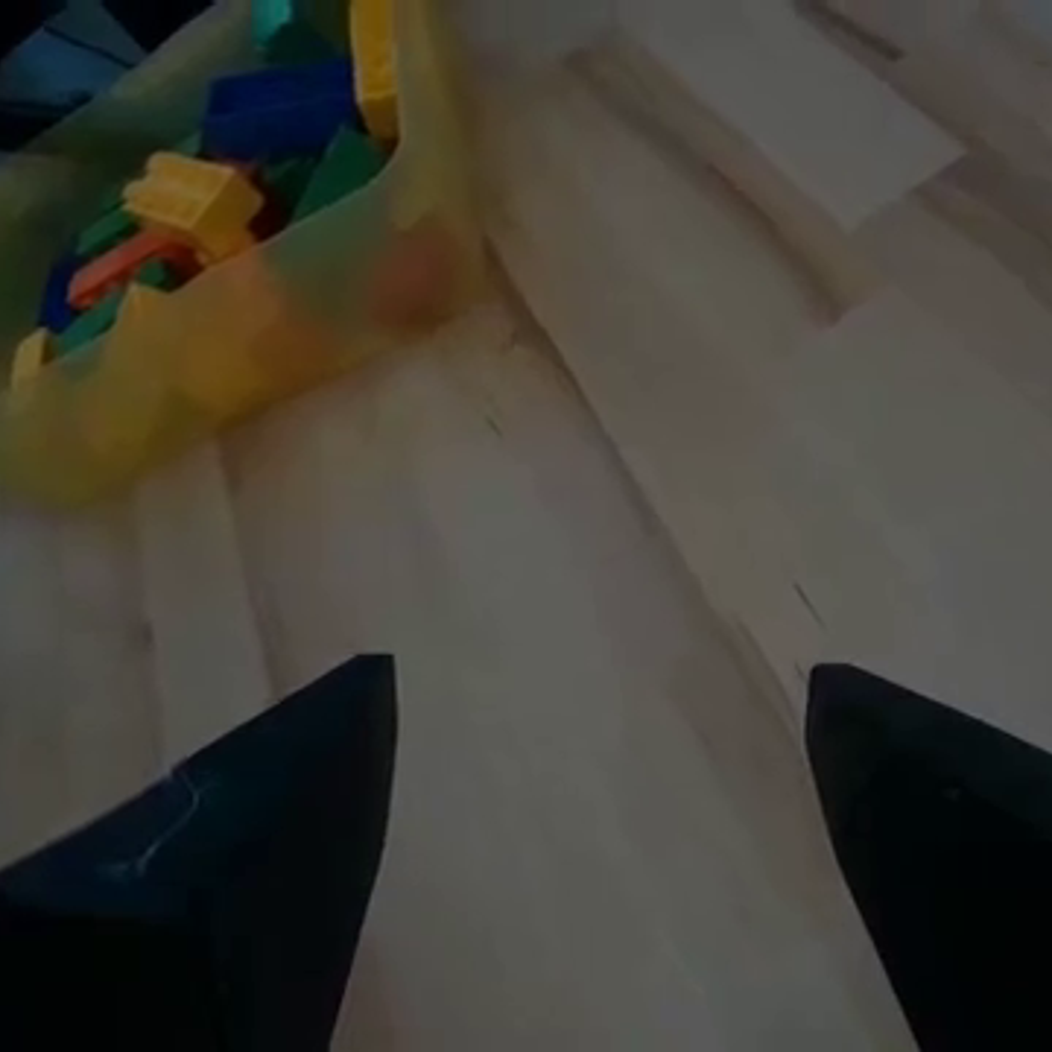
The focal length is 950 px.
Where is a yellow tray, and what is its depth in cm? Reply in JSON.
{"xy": [217, 346], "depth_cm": 35.5}
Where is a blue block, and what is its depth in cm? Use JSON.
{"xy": [276, 115], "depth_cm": 38.9}
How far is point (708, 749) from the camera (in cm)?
23.4
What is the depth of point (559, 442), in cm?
30.3
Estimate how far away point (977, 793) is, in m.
0.074
